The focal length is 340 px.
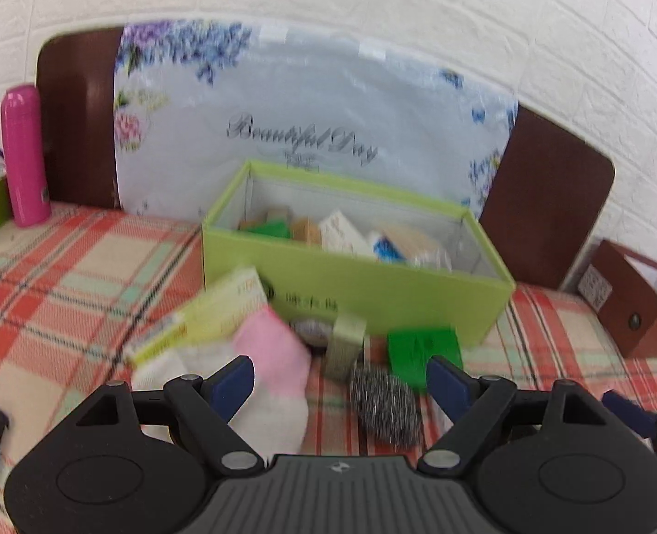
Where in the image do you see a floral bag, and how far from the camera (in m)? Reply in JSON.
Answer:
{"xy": [298, 121], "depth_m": 0.350}

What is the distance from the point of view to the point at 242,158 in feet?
1.230

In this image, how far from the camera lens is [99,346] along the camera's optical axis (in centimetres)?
23.6

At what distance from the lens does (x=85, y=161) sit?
366 millimetres

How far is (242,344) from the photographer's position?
0.226 m

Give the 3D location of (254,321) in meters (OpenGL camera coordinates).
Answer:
(-0.053, -0.039, -0.241)

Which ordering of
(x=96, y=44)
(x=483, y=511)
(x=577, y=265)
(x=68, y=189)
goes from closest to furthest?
1. (x=483, y=511)
2. (x=96, y=44)
3. (x=68, y=189)
4. (x=577, y=265)

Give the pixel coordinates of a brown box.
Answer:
(640, 301)

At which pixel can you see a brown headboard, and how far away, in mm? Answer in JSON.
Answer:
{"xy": [547, 208], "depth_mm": 400}

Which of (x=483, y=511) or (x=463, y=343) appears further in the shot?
(x=463, y=343)

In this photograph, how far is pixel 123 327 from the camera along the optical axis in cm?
25.9

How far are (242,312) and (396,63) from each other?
290 millimetres

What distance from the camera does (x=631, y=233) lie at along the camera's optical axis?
43.6cm

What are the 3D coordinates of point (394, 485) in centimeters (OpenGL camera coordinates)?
(1.2, -3.9, -5.2)

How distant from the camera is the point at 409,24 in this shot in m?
0.303

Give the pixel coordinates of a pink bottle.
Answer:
(24,153)

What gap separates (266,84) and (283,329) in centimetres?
25.4

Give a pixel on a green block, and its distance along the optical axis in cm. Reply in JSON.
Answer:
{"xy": [423, 348], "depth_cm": 28.3}

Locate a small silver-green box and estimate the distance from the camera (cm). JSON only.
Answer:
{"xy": [347, 343], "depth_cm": 23.7}

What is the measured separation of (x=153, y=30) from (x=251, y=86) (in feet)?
0.478

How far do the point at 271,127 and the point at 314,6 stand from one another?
15.0 centimetres

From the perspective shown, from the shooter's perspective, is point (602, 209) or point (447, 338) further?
point (602, 209)

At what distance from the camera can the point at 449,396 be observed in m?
0.111
